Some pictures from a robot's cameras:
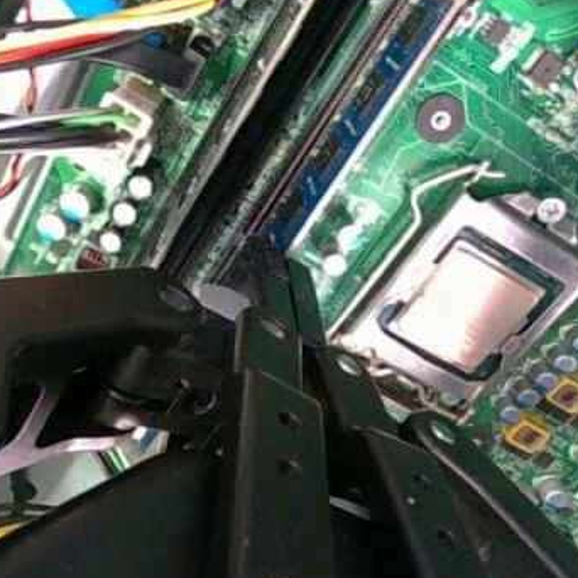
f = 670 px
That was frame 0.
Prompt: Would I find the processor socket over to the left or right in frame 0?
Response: Right

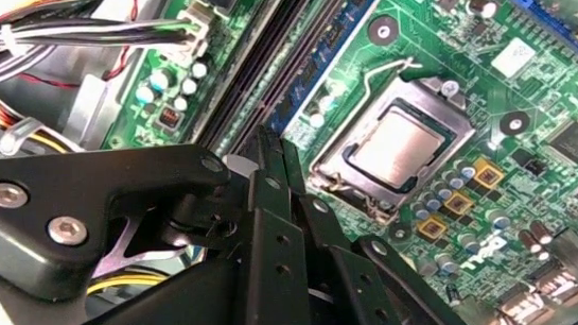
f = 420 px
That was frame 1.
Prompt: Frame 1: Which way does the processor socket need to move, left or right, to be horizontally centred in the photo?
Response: Left

